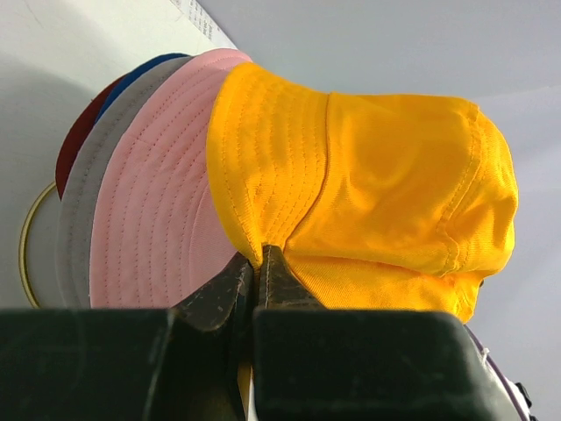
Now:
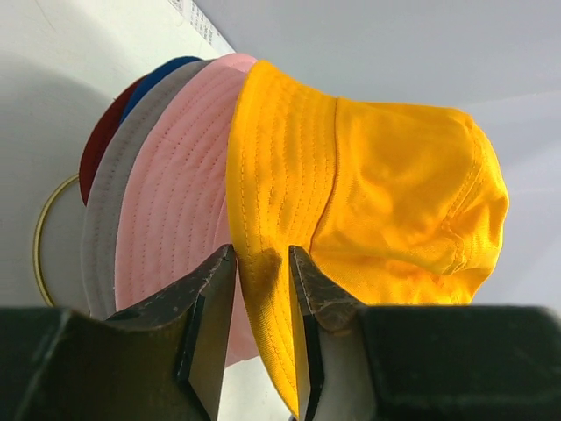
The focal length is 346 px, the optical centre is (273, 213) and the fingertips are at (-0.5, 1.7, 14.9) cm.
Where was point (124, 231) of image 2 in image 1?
[98, 237]
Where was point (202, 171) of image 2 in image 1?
[177, 173]
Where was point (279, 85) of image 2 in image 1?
[263, 86]
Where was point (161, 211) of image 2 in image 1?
[136, 216]
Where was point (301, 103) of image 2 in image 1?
[288, 102]
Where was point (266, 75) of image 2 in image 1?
[248, 77]
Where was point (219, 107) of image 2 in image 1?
[199, 106]
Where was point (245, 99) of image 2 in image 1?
[223, 102]
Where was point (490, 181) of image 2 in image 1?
[492, 178]
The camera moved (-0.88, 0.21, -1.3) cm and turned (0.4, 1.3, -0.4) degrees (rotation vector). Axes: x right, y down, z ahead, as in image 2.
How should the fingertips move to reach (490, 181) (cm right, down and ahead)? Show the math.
In image 1: (492, 178)
Lens distortion: small
Corrected for the turn = (492, 178) rotated by (-0.4, -1.3, 0.4) degrees = (481, 182)
Disparity in x = 481 - 490 = -9 px, too small to triangulate
Estimated depth ≈ 20.7 cm
Right of the camera = (x - centre x) · depth / focal length = (490 - 273) · 20.7 / 346 = 13.0 cm
Down from the camera = (y - centre y) · depth / focal length = (181 - 213) · 20.7 / 346 = -1.9 cm
Offset = (right, down, depth) - fingertips = (13.0, -1.9, 20.7) - (-0.5, 1.7, 14.9) = (13.5, -3.6, 5.8) cm
If I closed now, would that point be between the fingertips? no
